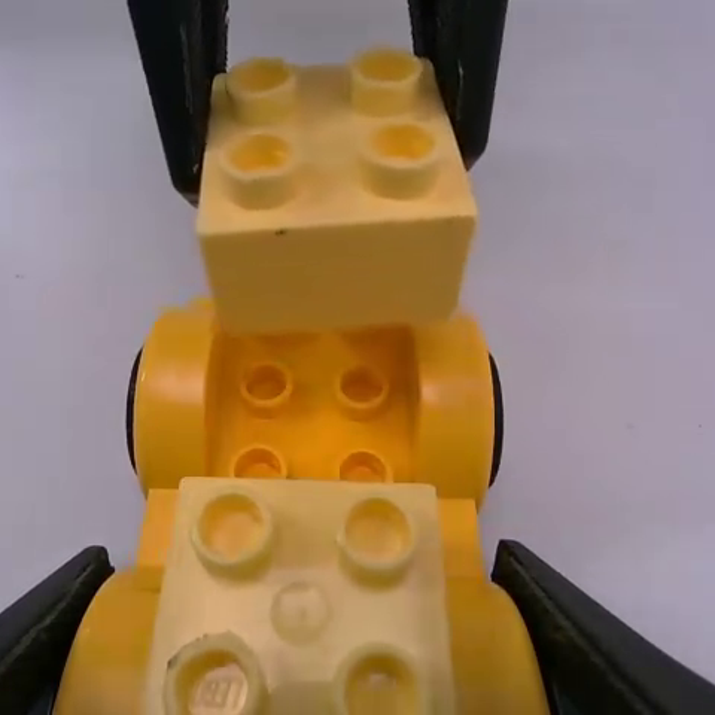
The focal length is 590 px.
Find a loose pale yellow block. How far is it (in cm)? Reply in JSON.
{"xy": [335, 267], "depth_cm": 7.1}
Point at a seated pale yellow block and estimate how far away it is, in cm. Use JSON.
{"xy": [298, 583], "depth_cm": 6.5}
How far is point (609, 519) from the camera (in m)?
0.109
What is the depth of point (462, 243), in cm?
6.9
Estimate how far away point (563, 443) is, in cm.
11.9
